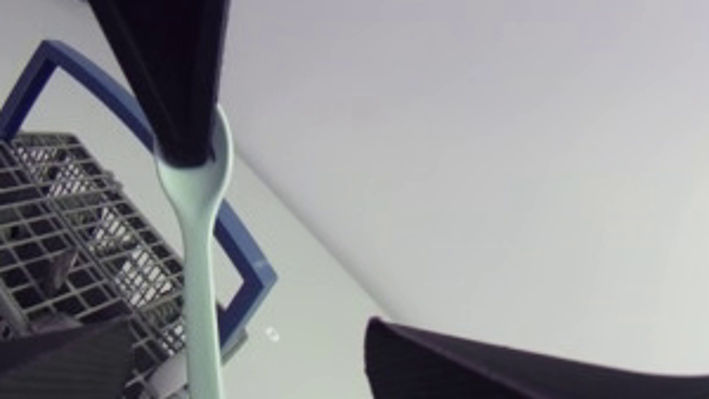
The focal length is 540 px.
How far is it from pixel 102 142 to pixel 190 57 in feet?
1.868

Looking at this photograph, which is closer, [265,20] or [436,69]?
[436,69]

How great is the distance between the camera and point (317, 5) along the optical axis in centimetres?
82.0

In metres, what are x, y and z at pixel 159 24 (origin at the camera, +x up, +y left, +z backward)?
(0.044, 0.048, -0.123)

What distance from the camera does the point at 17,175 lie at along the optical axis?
1.014ft

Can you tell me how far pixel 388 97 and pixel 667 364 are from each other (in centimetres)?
59.6

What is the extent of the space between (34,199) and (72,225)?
1.21 inches

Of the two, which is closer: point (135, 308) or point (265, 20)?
point (135, 308)

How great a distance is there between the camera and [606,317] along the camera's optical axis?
28.39 inches

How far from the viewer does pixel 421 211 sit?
2.631 ft

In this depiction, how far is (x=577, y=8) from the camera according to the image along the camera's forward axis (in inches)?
27.02

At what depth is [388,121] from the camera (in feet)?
2.635

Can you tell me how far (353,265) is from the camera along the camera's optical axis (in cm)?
84.9

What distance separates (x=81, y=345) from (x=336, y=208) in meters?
0.767

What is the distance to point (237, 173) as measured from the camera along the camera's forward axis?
834 mm

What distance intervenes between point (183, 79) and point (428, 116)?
67.2 cm

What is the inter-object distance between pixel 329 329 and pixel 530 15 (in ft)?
1.689

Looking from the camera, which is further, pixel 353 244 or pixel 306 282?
pixel 353 244

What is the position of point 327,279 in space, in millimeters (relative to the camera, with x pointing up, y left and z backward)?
(-117, 38, -776)

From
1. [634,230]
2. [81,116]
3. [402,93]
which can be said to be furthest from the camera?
[402,93]

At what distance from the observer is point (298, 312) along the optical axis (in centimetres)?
65.7

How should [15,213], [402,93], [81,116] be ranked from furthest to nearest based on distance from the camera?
1. [402,93]
2. [81,116]
3. [15,213]

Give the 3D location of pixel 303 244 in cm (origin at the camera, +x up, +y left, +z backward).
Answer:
(-6.8, 7.6, -80.8)
